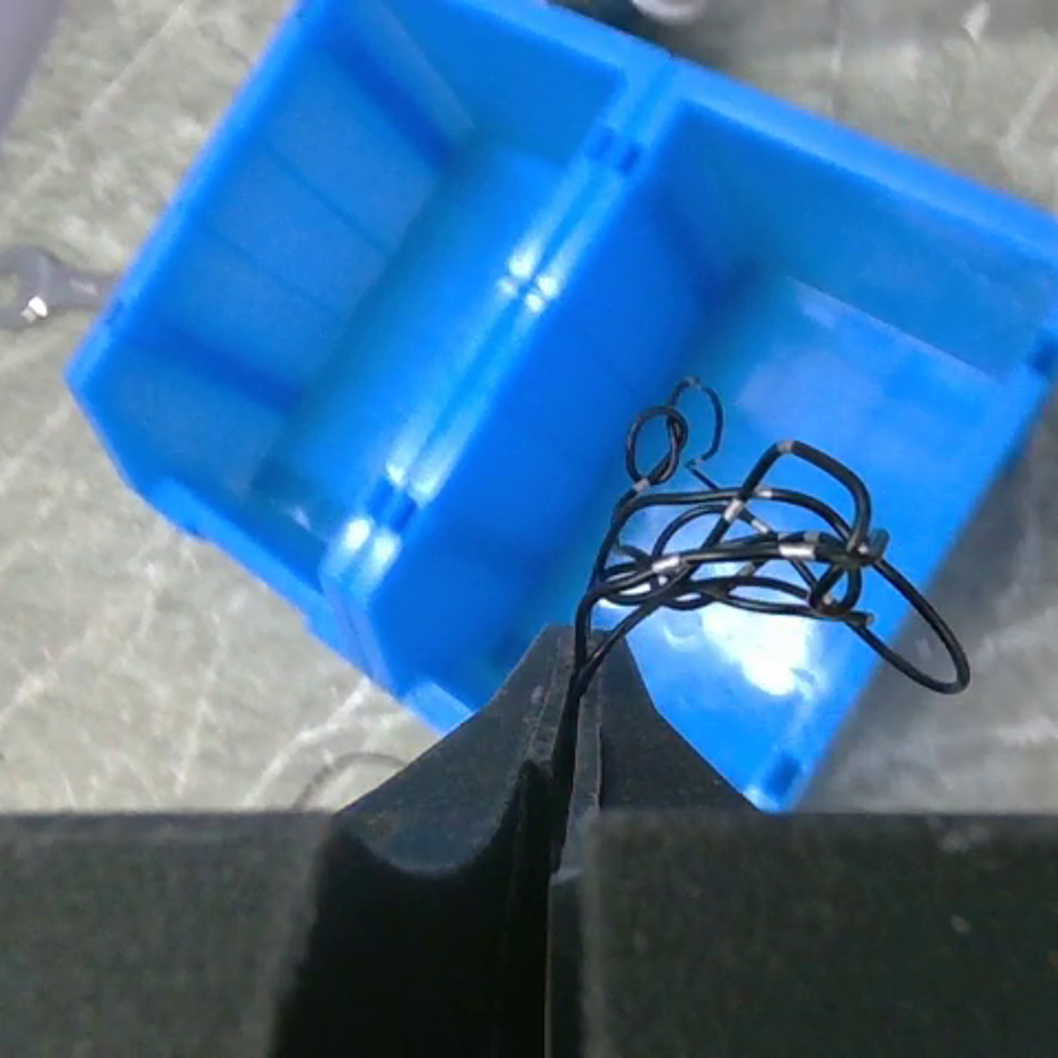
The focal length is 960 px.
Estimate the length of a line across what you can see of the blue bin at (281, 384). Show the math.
Real span ≈ 23.3 cm
Edge pixels: (377, 680), (741, 86)
Span in the image = sqrt((741 - 377)^2 + (680 - 86)^2) = 697 px
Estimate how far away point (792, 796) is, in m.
0.261
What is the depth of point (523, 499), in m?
0.356
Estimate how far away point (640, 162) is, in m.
0.305
